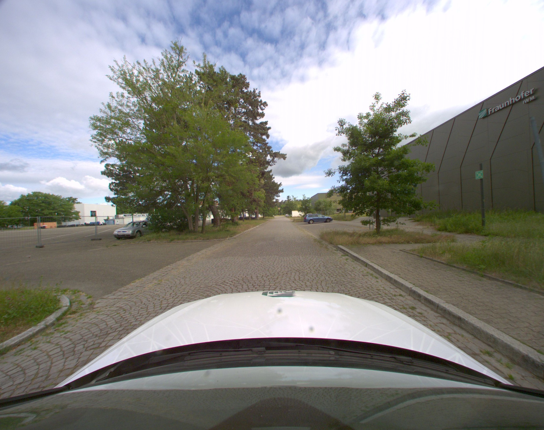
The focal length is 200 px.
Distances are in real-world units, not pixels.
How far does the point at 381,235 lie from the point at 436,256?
4.37m

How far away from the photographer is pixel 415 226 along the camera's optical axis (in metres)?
16.0

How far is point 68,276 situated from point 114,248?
654cm

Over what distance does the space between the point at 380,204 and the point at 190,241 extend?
1171cm

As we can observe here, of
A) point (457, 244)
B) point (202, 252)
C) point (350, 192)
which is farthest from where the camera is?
point (350, 192)

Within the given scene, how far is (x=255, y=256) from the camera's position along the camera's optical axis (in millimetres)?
7389

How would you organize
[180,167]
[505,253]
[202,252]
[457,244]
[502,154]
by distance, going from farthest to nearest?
[502,154], [180,167], [202,252], [457,244], [505,253]

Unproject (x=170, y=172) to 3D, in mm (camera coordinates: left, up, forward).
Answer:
(7687, 3016, 14913)

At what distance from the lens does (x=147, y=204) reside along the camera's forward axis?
23687 millimetres

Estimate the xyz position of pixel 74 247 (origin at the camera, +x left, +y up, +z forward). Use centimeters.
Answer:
(1274, -210, 1289)

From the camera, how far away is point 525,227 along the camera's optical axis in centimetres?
892

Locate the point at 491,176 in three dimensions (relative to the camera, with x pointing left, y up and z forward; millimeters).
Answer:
(-17706, 3059, 16707)

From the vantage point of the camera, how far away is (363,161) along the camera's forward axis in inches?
396

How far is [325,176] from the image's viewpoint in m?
11.4

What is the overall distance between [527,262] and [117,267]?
1048cm

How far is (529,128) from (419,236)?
5939 millimetres

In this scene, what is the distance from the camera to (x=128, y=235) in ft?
53.8

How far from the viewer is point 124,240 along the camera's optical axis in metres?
15.8

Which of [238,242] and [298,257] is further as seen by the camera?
[238,242]

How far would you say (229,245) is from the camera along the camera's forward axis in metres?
10.8

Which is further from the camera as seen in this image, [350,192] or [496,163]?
[496,163]

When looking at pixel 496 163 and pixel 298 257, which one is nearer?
pixel 298 257

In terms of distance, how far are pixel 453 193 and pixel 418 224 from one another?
25.8 feet
